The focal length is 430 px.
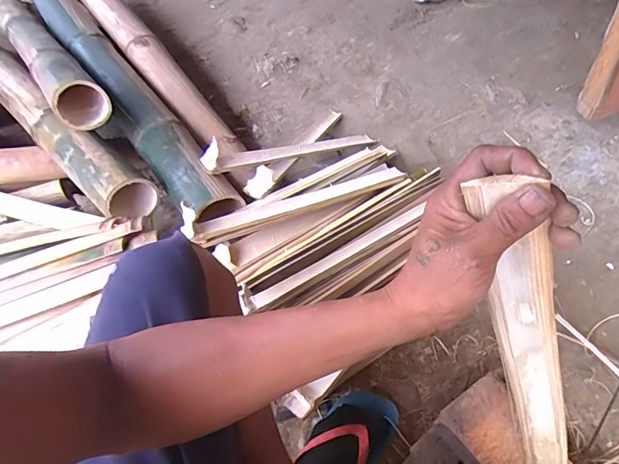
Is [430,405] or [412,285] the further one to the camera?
[430,405]

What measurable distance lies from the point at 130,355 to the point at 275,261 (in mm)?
448

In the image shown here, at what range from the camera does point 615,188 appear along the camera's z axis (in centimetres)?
91.2

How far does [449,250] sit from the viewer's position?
0.827ft

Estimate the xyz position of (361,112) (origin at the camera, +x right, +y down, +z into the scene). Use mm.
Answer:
(146, -328, 1169)

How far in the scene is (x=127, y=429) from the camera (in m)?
0.304

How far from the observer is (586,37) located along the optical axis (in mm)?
1326

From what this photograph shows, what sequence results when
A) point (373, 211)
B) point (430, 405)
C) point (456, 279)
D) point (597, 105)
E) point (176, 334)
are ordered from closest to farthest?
point (456, 279), point (176, 334), point (430, 405), point (373, 211), point (597, 105)

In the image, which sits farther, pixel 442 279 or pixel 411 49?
pixel 411 49

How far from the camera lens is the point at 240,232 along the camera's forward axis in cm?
75.8

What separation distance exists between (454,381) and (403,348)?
10.3cm

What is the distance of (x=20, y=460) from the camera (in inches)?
10.62

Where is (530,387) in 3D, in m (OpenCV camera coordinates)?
(0.207, 0.145, 0.376)

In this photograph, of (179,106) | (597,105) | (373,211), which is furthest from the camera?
(179,106)

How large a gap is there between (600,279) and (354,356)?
0.756 m

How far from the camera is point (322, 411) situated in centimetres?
69.5

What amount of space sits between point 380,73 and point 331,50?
0.661 ft

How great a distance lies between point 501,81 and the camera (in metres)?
1.192

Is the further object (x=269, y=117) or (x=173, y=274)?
(x=269, y=117)

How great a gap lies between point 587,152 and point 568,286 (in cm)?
39.6

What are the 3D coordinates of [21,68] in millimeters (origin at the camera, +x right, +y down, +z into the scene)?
(-705, -404, 1139)

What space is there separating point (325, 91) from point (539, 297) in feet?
3.577

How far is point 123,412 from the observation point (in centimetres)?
30.1
